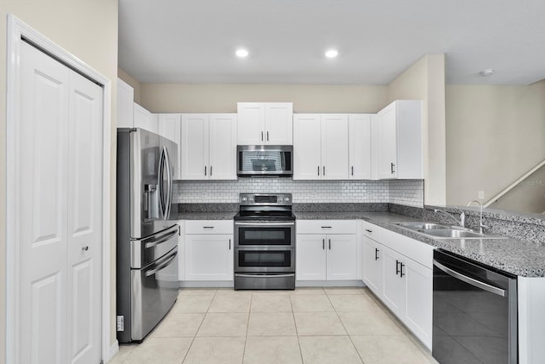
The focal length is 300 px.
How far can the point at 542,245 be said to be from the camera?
1937 mm

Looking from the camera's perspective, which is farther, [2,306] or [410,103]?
[410,103]

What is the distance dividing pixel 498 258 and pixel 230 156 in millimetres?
3099

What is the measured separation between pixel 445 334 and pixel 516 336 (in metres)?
0.61

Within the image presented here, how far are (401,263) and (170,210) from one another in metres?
2.25

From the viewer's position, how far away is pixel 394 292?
276 centimetres

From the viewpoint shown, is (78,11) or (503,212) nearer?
(78,11)

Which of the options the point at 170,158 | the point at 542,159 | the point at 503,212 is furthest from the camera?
the point at 542,159

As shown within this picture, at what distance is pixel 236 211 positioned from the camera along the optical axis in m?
4.29

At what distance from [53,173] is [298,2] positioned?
85.3 inches

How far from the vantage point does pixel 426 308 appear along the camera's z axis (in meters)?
2.21

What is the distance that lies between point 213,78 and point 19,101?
9.68 feet

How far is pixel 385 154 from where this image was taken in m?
3.76

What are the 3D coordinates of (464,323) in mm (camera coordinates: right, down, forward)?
(1164, 855, 1790)

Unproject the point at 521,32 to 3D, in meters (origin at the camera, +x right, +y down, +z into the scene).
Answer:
(2.43, -1.46, 2.88)

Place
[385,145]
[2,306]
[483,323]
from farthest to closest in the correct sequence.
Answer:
[385,145]
[483,323]
[2,306]

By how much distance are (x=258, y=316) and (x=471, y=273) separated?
1965mm

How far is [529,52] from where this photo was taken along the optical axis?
131 inches

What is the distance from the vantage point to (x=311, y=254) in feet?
12.2

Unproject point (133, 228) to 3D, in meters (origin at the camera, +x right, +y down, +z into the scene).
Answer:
(-1.13, 0.37, 2.40)

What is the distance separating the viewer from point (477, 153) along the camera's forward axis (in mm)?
4391

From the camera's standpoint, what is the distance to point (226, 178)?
13.2ft
